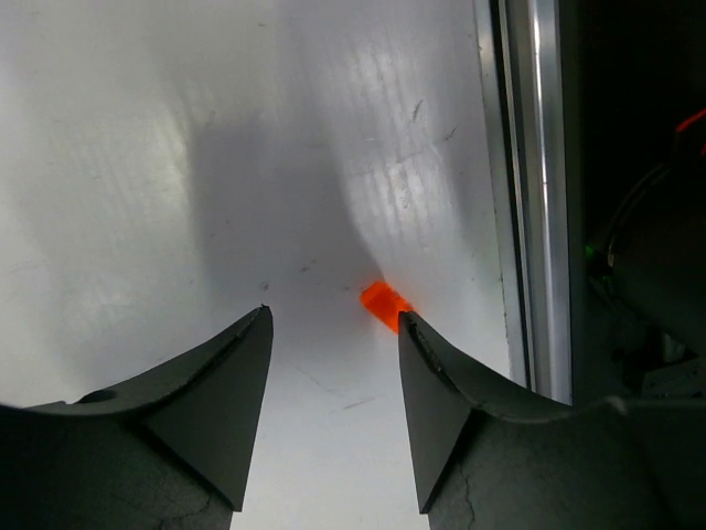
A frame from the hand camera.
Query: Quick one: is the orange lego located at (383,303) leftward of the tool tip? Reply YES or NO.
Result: NO
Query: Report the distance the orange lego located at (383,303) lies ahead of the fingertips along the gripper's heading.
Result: 1.5 cm
